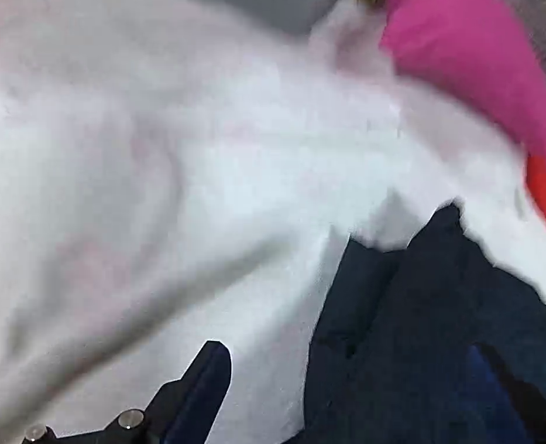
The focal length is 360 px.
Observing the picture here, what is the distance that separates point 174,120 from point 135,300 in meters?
0.133

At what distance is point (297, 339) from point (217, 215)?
0.302ft

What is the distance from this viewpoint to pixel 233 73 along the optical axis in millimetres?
317

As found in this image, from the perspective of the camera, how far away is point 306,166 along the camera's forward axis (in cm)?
29.3

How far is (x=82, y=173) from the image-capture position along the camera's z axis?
0.198 m

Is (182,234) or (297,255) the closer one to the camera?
(182,234)

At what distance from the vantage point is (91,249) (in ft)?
0.593

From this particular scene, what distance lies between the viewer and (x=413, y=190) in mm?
365

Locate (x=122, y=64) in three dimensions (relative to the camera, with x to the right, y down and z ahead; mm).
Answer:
(-130, -129, 259)

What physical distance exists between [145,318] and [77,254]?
2.03 inches

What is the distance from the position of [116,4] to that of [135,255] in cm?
26.9

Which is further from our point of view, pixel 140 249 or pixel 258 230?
pixel 258 230

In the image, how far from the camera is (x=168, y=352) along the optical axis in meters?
0.174

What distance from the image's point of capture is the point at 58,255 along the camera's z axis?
17.1 centimetres

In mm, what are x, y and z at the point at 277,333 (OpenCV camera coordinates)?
(2, 66, 208)

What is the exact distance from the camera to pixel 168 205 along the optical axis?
0.214 metres

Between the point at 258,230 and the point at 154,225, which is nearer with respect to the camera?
the point at 154,225
